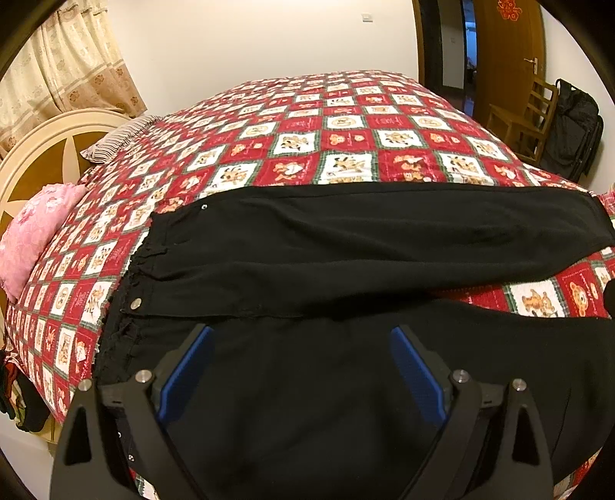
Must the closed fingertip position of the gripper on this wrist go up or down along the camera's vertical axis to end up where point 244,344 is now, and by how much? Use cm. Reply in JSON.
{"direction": "down", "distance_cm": 3.0}

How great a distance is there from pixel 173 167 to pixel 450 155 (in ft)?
1.944

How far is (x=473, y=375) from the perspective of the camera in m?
0.121

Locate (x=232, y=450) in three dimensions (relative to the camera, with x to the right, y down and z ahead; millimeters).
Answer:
(-50, 140, 128)

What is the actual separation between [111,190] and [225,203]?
578 millimetres

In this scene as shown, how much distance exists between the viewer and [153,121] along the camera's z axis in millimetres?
1170

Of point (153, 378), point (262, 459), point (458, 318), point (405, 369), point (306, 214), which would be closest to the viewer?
point (153, 378)

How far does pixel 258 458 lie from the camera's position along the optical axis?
0.406 feet

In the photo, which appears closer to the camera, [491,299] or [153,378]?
[153,378]

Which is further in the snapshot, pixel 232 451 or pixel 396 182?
pixel 396 182

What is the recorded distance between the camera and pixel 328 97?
0.588 meters

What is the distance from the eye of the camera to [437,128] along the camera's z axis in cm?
37.3

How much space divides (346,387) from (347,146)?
1.204ft

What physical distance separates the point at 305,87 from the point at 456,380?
3.402ft

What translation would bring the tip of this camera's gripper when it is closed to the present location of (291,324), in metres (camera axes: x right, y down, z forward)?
(-0.007, 0.015, 0.052)

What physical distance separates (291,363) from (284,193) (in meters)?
0.211

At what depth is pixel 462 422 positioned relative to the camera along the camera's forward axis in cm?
4.4

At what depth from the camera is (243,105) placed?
740 millimetres

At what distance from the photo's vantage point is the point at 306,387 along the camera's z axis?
14.8cm

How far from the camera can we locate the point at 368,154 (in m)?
0.340

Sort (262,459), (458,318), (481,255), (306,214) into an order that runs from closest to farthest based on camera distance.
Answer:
(262,459) → (458,318) → (481,255) → (306,214)

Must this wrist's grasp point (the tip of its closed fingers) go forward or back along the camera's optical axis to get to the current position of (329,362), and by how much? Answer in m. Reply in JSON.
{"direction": "forward", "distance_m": 0.028}

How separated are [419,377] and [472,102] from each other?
14.105 feet

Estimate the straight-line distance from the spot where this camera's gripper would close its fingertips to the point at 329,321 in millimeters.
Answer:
53

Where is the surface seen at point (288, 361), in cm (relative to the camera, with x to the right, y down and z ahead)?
(-0.9, 7.3, 16.2)

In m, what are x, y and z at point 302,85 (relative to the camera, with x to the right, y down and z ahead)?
(0.010, -0.751, 0.798)
